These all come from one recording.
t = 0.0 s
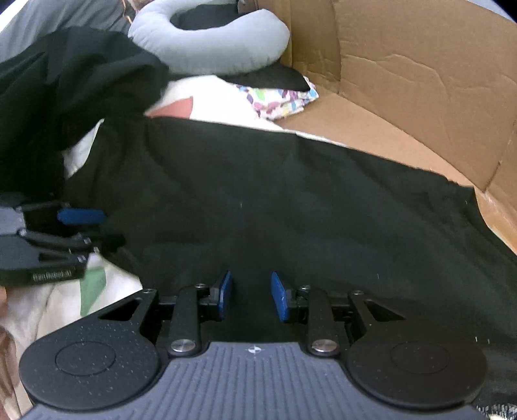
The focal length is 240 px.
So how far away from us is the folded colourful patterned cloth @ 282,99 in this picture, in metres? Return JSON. {"answer_m": 0.327}
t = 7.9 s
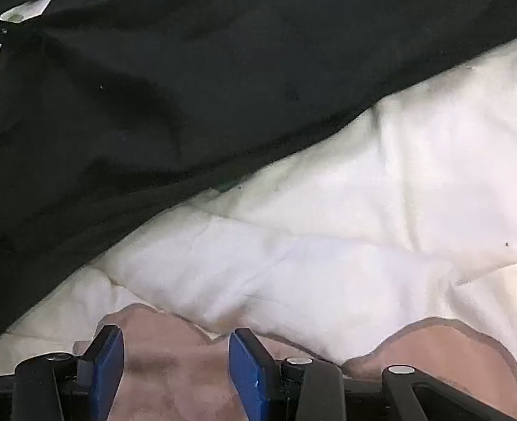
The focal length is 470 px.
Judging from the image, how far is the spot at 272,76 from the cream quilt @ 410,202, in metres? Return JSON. {"answer_m": 0.110}
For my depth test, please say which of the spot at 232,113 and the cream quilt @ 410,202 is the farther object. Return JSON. {"answer": "spot at 232,113"}
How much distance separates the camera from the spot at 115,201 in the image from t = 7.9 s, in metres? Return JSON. {"answer_m": 0.257}
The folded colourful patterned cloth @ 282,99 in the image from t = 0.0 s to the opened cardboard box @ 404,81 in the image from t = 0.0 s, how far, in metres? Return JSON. {"answer_m": 0.183}
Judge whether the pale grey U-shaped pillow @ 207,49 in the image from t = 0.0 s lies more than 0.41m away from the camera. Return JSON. {"answer": false}
